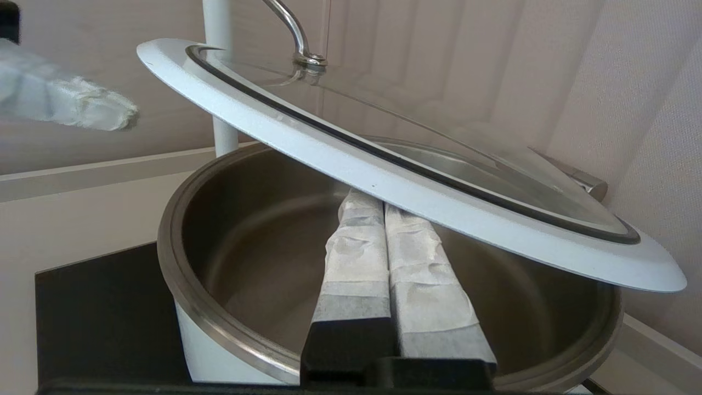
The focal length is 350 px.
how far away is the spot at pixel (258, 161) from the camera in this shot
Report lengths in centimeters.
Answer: 35.3 centimeters
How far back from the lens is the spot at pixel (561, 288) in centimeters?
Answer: 25.2 centimeters
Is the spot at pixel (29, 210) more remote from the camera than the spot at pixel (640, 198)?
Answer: yes
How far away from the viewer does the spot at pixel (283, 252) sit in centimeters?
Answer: 36.6 centimeters
